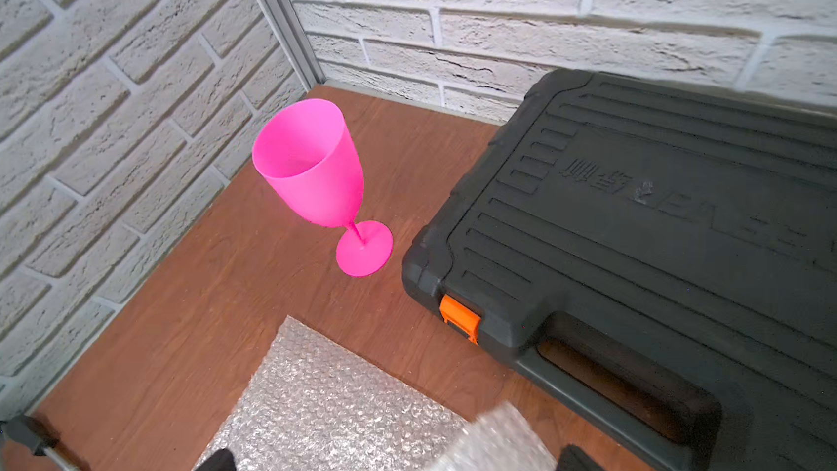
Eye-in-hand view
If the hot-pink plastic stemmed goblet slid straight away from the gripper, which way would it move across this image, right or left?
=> Left.
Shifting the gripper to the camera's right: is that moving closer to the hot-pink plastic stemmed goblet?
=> No.
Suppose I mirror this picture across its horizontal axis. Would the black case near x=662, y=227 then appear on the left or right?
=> Right.
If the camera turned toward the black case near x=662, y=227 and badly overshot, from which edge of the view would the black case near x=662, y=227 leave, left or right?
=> Left.
